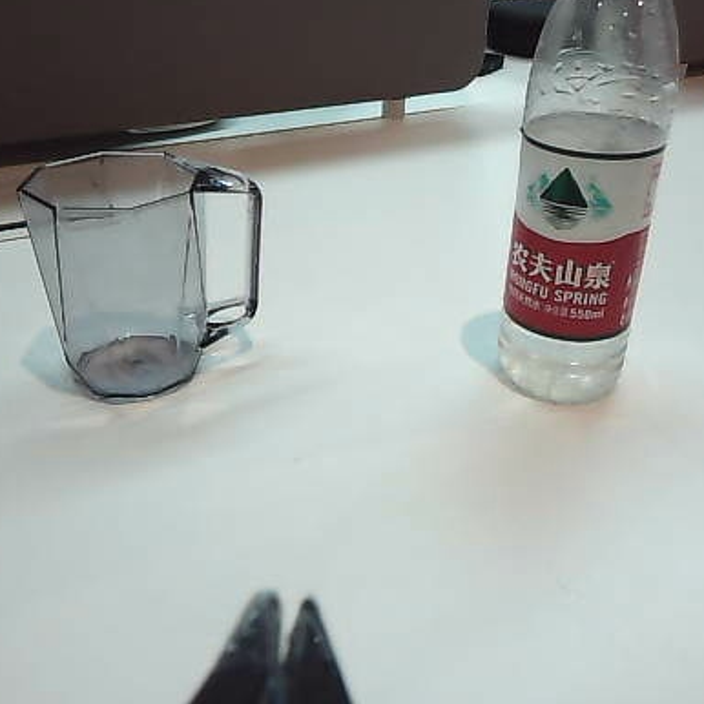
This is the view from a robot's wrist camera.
Q: Where in the image can you see a mug?
A: (126, 279)
